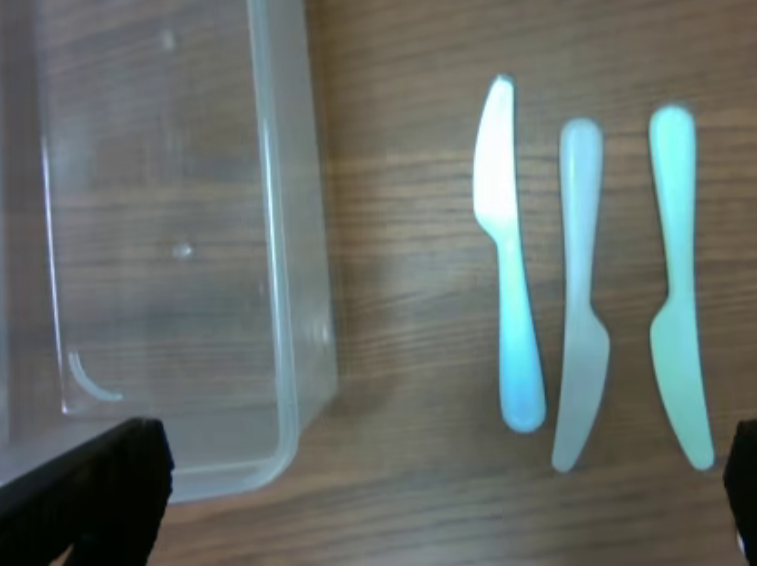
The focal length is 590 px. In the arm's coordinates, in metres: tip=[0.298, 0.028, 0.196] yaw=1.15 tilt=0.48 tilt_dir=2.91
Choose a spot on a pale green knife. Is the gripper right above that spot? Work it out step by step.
Pale green knife: at (672, 124)
Spot straight below the gripper: (481, 324)
Offset right in the picture ≈ 0.094 m
Offset up in the picture ≈ 0.100 m
Picture right, in the arm's axes = (cos(yaw), sin(yaw)) = (cos(1.15), sin(1.15)) = (0.408, 0.913)
Picture up, in the arm's axes = (-sin(yaw), cos(yaw)) = (-0.913, 0.408)
Move = offset right · picture right + offset up · picture up = 0.094 · (0.408, 0.913) + 0.100 · (-0.913, 0.408) = (-0.053, 0.127) m
Target = tip + move = (0.298, 0.028) + (-0.053, 0.127) = (0.245, 0.155) m
Length of the move = √((-0.053)² + 0.127²) = 0.138 m
Lined up (within 0.02 m)? 0.138 ≥ 0.02, so no
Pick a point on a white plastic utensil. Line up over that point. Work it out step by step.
White plastic utensil: at (587, 340)
Spot straight below the gripper: (481, 324)
Offset right in the picture ≈ 0.053 m
Offset up in the picture ≈ -0.007 m
Picture right, in the arm's axes = (cos(yaw), sin(yaw)) = (cos(1.15), sin(1.15)) = (0.408, 0.913)
Picture up, in the arm's axes = (-sin(yaw), cos(yaw)) = (-0.913, 0.408)
Move = offset right · picture right + offset up · picture up = 0.053 · (0.408, 0.913) + (-0.007) · (-0.913, 0.408) = (0.028, 0.046) m
Target = tip + move = (0.298, 0.028) + (0.028, 0.046) = (0.326, 0.074) m
Length of the move = √(0.028² + 0.046²) = 0.054 m
Lined up before moving (within 0.02 m)? 0.054 ≥ 0.02, so no
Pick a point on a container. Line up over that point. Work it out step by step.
Container: at (95, 33)
Spot straight below the gripper: (481, 324)
Offset right in the picture ≈ -0.224 m
Offset up in the picture ≈ 0.162 m
Picture right, in the arm's axes = (cos(yaw), sin(yaw)) = (cos(1.15), sin(1.15)) = (0.408, 0.913)
Picture up, in the arm's axes = (-sin(yaw), cos(yaw)) = (-0.913, 0.408)
Move = offset right · picture right + offset up · picture up = -0.224 · (0.408, 0.913) + 0.162 · (-0.913, 0.408) = (-0.239, -0.138) m
Target = tip + move = (0.298, 0.028) + (-0.239, -0.138) = (0.059, -0.110) m
Length of the move = √((-0.239)² + (-0.138)²) = 0.276 m
Lined up before moving (within 0.02 m)? 0.276 ≥ 0.02, so no
